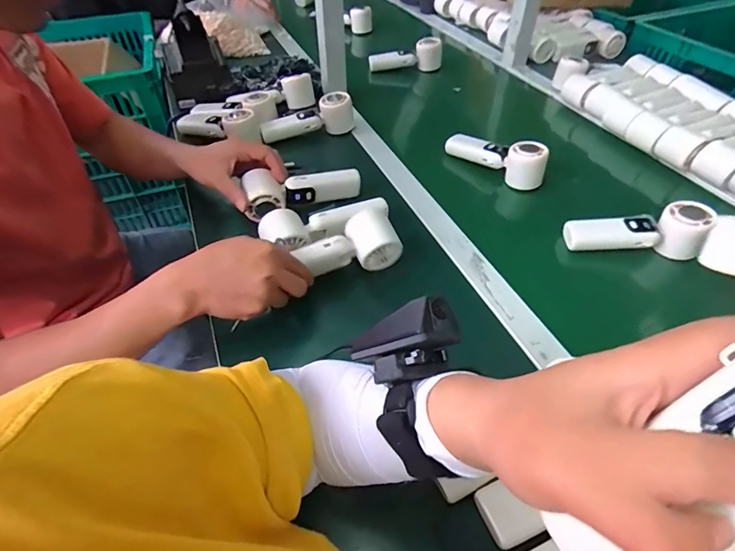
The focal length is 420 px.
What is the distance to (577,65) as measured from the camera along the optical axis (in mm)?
841

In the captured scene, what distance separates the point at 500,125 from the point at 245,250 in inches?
36.67

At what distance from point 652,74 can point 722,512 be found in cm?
96.0

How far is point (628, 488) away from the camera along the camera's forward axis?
12.0cm

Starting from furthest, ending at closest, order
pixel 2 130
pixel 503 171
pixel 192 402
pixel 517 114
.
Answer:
pixel 517 114 > pixel 503 171 > pixel 2 130 > pixel 192 402

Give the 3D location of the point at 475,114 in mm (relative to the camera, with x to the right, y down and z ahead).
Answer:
(286, -427, 1107)

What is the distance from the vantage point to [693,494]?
0.115m

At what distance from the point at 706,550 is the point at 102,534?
0.202 metres

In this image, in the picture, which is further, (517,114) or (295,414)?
(517,114)

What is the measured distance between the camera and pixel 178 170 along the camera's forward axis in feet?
1.979

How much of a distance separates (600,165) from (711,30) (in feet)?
2.704

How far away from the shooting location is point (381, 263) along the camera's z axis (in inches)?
20.30

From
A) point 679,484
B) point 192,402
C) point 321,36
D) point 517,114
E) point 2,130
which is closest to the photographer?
point 679,484

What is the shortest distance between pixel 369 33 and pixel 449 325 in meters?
1.199

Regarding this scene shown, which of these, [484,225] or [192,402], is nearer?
[192,402]

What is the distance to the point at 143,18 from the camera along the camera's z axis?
1.110 m

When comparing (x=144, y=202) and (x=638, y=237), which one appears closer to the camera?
(x=638, y=237)

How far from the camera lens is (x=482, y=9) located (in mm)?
1122

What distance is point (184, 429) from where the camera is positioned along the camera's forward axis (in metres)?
0.206

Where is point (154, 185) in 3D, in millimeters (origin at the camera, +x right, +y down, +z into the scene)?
(-516, -218, 1015)

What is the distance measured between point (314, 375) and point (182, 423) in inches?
4.89

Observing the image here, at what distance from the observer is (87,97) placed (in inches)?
24.59

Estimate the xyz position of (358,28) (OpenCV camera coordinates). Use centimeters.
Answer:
(-2.4, -67.1, 113.7)
